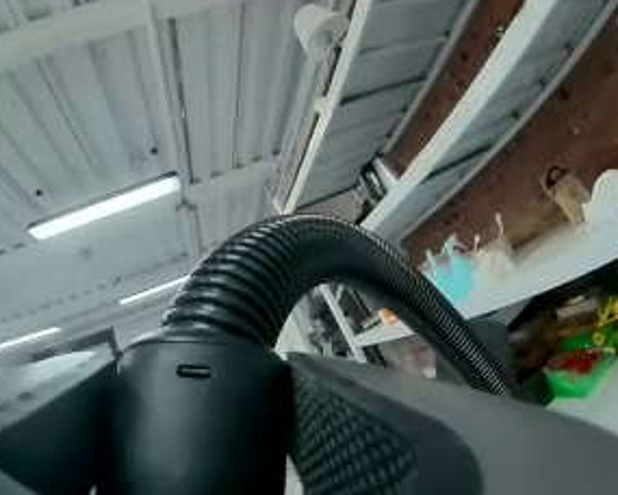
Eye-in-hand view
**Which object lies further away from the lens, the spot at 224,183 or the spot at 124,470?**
the spot at 224,183

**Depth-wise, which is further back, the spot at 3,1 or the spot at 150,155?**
the spot at 150,155

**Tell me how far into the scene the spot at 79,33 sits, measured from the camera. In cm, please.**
about 108.1 centimeters

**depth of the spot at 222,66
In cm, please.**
about 205.2 centimeters

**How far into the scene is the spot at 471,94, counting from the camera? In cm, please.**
about 76.0 centimeters

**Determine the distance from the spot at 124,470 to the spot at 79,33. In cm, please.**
about 178.4 centimeters

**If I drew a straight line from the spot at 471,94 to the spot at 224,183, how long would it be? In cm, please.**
about 291.6 centimeters

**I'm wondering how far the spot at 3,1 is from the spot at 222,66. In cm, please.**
about 148.5 centimeters

